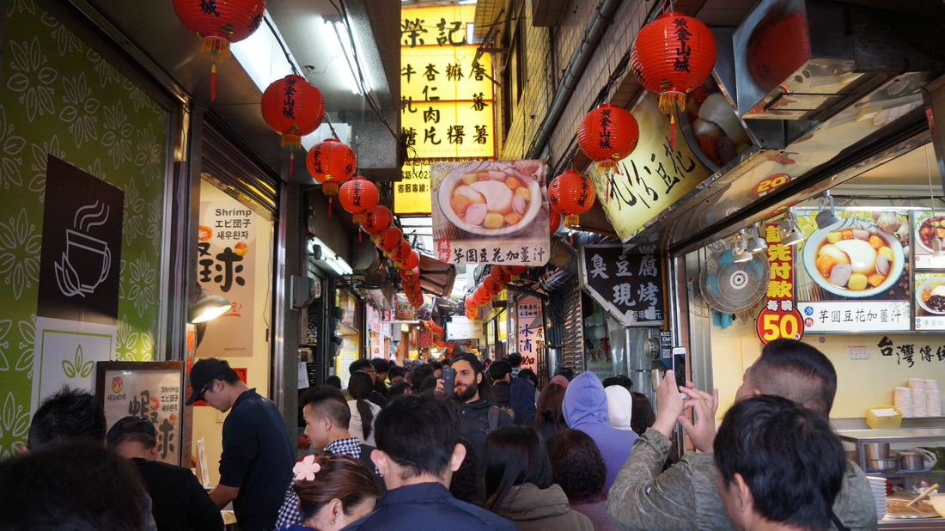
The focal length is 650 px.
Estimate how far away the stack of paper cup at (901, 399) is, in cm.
769.5
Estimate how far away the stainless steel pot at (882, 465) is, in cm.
595.7
